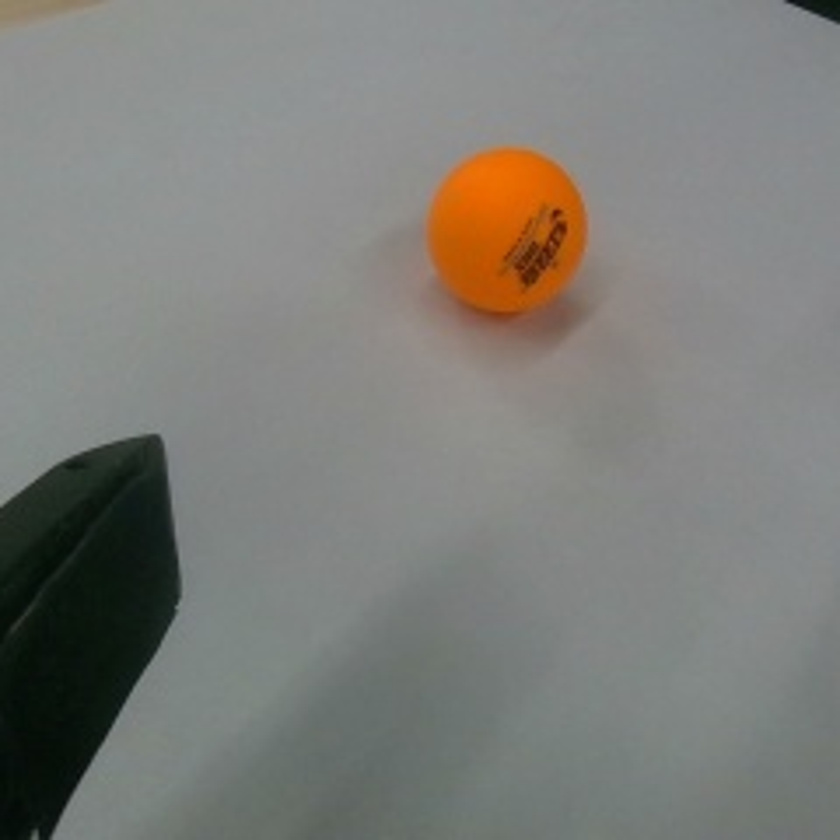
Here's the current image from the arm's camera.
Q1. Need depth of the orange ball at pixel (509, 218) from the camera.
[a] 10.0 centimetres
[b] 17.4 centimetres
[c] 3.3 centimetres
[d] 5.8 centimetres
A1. b

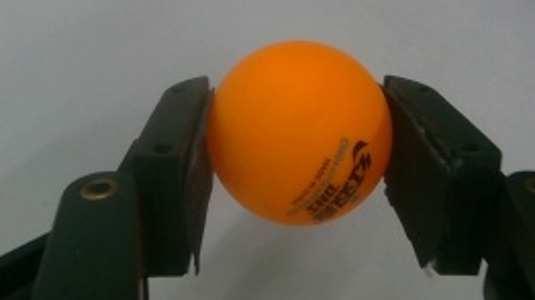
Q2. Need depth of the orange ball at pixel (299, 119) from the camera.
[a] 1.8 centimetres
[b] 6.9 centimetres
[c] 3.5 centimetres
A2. b

